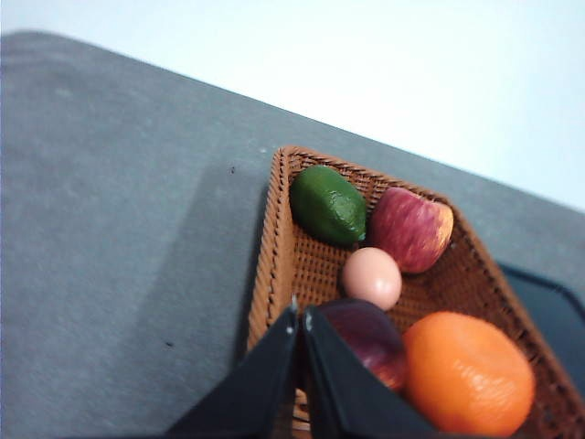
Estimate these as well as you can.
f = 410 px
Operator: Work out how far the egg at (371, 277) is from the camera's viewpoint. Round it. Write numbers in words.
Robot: Twelve inches
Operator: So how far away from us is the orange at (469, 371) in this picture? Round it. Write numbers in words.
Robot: Nine inches
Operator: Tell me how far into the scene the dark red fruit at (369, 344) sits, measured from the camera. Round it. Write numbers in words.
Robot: Eight inches
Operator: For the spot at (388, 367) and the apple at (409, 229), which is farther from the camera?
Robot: The apple at (409, 229)
